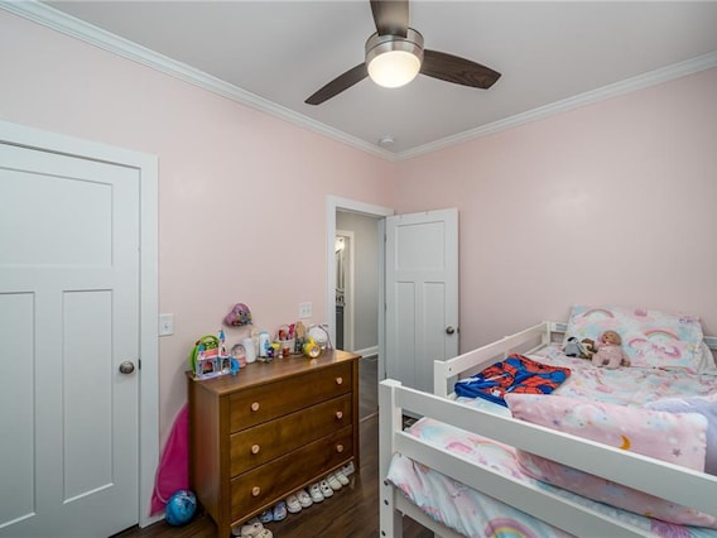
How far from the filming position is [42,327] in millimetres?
1472

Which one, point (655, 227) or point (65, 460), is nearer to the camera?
point (65, 460)

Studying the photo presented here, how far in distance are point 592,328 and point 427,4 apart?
211 centimetres

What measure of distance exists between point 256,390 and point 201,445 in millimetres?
458

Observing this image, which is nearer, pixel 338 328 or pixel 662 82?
pixel 662 82

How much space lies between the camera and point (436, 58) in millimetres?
1464

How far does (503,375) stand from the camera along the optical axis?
5.78ft

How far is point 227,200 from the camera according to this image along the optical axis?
6.94 feet

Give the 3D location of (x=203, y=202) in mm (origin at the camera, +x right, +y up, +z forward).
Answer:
(-963, 411, 1998)

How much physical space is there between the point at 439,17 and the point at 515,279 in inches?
75.5

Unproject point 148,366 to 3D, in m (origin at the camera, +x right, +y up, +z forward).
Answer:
(-1.16, -0.54, 1.75)

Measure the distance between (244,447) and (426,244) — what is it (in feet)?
7.22

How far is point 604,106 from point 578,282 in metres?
1.20

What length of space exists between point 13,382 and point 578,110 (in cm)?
365

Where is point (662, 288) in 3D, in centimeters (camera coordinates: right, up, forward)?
(188, -12, 215)

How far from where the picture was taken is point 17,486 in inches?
55.5

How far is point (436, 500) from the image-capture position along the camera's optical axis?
3.58 ft

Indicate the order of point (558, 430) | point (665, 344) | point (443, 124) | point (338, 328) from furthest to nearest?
point (338, 328), point (443, 124), point (665, 344), point (558, 430)

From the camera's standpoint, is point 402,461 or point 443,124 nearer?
point 402,461

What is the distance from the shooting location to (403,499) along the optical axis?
1199mm

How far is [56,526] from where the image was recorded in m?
1.50

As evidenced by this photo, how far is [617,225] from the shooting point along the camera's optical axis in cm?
229

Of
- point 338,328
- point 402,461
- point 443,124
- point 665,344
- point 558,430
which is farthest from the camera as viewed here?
point 338,328
